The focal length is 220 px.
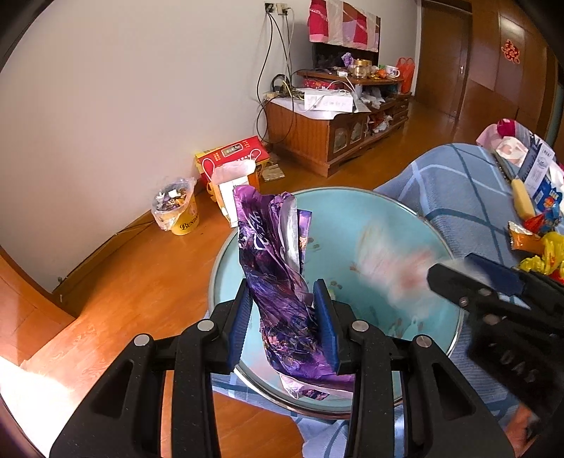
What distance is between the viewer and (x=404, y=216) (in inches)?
8.04

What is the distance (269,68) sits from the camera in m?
1.038

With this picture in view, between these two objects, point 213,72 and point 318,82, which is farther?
point 318,82

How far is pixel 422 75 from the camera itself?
2.380 m

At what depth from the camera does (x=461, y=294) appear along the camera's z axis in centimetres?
8.5

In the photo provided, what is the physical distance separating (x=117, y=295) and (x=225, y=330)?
1.071m

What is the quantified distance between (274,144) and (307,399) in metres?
1.410

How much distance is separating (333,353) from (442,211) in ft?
0.711

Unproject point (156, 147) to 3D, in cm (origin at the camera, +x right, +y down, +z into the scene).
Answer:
(-62.7, -42.1, 89.4)

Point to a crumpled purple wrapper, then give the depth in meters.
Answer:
(279, 278), 0.114 meters

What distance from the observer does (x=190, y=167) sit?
3.591 ft

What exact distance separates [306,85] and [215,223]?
105.7 centimetres

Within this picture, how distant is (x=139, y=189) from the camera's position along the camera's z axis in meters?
0.938

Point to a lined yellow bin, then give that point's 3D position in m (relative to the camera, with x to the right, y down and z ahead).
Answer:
(176, 211), at (-0.462, -0.088, 0.870)

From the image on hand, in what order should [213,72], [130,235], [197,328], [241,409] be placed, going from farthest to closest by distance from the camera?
[130,235]
[213,72]
[241,409]
[197,328]

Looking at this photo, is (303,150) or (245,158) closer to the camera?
(245,158)

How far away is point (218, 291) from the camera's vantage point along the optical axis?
169 millimetres

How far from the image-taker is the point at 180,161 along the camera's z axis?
103.2 cm

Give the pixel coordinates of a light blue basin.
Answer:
(381,215)

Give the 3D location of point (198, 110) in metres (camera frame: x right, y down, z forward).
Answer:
(-0.433, -0.626, 0.936)
